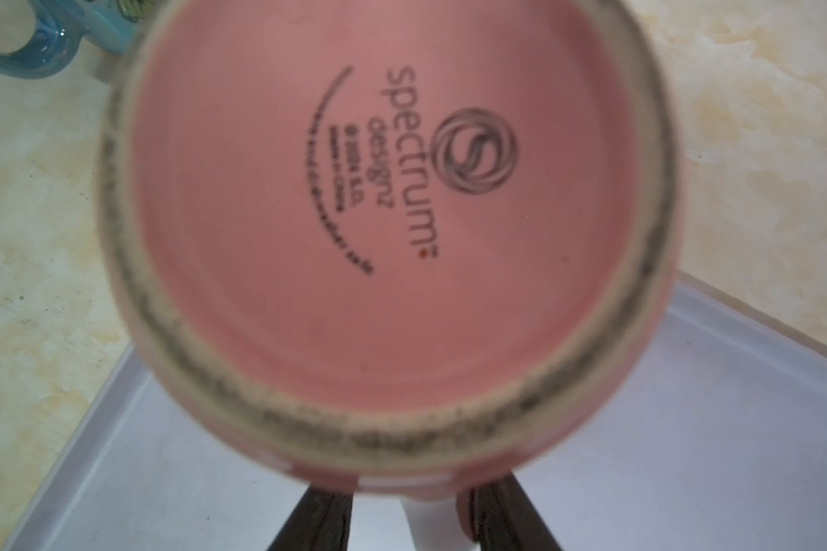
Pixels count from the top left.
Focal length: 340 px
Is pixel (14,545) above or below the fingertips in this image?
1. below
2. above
1
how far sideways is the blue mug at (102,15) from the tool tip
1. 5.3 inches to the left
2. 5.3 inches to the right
1
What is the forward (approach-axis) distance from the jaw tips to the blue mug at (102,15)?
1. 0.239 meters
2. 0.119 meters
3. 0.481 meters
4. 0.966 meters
2
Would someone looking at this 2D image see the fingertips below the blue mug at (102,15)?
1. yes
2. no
1
